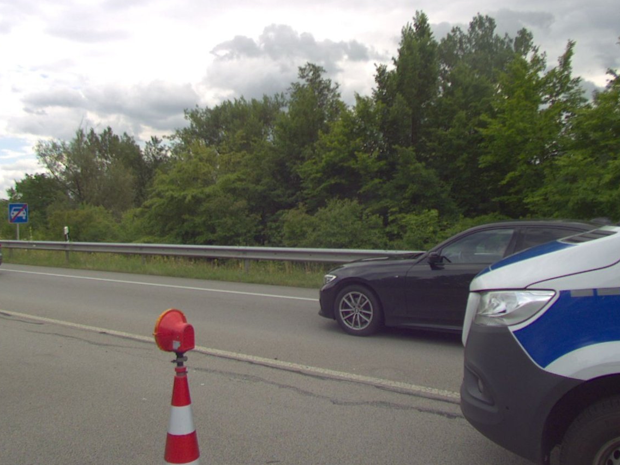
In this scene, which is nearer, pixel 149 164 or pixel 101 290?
pixel 101 290

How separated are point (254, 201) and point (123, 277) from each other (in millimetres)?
8080

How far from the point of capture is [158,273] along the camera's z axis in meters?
14.4

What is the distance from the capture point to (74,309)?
9129mm

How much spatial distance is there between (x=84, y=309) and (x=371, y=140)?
1184cm

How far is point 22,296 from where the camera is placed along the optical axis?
10.8m

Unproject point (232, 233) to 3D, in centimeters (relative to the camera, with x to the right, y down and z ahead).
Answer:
(-268, 3, 1865)

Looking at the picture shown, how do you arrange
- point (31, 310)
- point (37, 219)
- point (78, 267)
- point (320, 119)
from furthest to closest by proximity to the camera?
point (37, 219)
point (320, 119)
point (78, 267)
point (31, 310)

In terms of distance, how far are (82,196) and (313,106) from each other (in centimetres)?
3643

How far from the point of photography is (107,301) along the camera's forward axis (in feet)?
32.5

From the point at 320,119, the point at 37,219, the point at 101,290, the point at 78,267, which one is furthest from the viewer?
the point at 37,219

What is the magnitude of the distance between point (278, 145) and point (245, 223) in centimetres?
487

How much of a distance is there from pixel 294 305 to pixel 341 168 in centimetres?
1054

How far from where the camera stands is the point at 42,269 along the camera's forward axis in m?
17.0

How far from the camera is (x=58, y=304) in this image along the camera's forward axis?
9586mm

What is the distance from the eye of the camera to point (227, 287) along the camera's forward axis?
11851 mm

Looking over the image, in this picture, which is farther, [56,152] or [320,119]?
[56,152]

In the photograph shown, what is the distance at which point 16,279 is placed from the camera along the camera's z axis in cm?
1416

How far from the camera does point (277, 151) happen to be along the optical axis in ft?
72.7

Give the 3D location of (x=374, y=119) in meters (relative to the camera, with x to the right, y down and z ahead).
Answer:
(2.15, -3.69, 18.42)

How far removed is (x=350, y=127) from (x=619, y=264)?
16.5 meters

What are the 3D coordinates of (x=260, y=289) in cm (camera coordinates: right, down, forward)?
(-107, 118, 1162)
